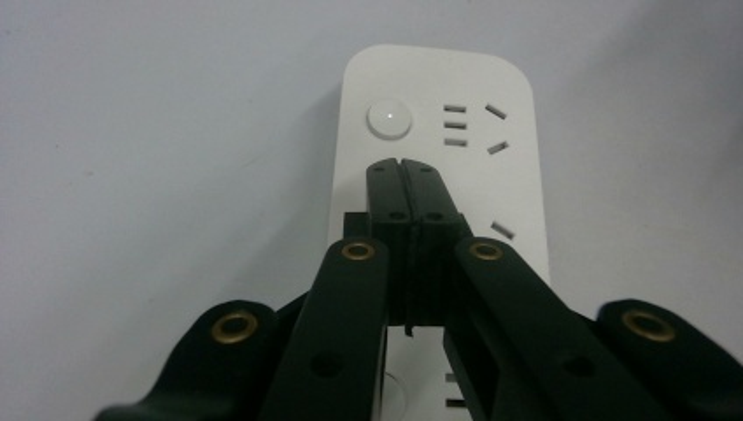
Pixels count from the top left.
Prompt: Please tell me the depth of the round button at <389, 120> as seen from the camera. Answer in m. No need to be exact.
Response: 0.13

